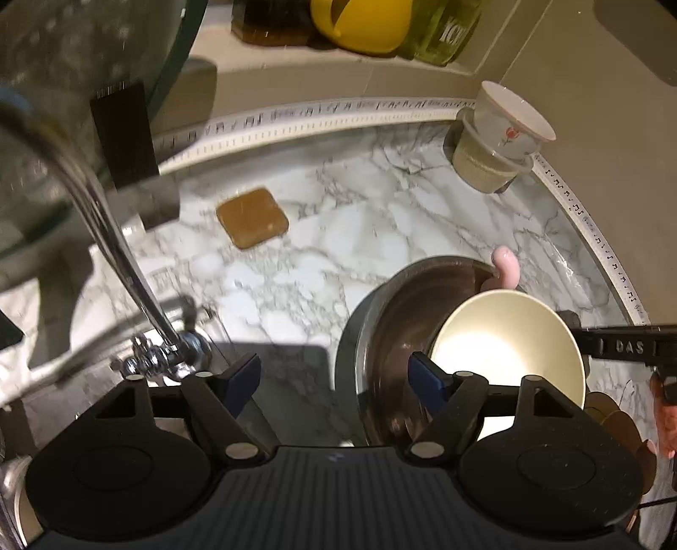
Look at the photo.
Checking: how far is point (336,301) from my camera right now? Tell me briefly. Roughly 10.0 inches from the viewpoint.
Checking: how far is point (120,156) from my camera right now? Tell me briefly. Roughly 5.6 inches from the viewpoint.
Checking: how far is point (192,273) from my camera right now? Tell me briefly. Roughly 9.1 inches from the viewpoint.
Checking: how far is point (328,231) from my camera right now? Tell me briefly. Roughly 11.2 inches from the viewpoint.
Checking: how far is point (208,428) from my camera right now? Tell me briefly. Roughly 2.5 inches from the viewpoint.
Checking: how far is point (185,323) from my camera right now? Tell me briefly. Roughly 8.4 inches from the viewpoint.
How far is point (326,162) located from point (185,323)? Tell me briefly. roughly 8.5 inches
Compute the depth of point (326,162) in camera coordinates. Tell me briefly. About 12.7 inches.
